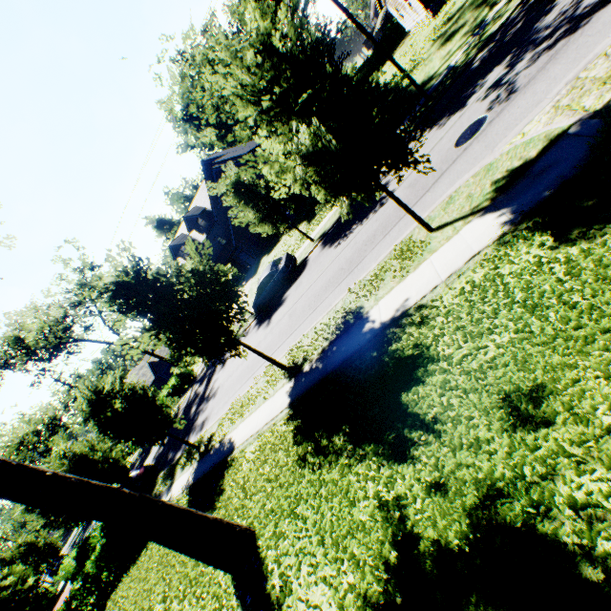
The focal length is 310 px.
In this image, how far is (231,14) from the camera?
1703 centimetres

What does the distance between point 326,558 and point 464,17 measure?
2630 cm

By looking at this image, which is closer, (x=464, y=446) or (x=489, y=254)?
(x=464, y=446)

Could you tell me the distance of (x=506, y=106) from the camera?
863 centimetres

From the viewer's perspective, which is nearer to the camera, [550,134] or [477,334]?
[477,334]

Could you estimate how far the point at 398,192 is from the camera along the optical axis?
40.1ft

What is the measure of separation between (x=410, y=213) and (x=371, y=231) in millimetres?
4503

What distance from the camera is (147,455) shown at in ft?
105

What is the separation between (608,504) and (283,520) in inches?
211

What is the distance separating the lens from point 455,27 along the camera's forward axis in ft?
60.3

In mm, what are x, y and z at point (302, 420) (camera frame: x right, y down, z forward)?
(-90, 3104, 8242)

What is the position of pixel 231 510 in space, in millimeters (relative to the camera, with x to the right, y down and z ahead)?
(-2059, 5698, 8500)

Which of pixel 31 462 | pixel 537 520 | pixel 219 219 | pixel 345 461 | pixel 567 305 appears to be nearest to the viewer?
pixel 537 520

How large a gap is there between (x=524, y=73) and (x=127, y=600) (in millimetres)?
21647

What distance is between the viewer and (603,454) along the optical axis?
8.55ft

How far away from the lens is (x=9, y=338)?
26797 mm

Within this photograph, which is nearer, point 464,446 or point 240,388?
point 464,446

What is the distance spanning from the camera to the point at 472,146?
9.04 m

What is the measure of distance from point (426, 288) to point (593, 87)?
16.4 feet

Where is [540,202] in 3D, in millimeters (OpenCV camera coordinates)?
(4189, -1827, 5438)

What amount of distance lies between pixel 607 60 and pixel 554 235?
15.2ft

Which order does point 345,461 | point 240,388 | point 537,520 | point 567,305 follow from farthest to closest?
point 240,388
point 345,461
point 567,305
point 537,520

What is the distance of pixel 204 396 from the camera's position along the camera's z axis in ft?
75.8
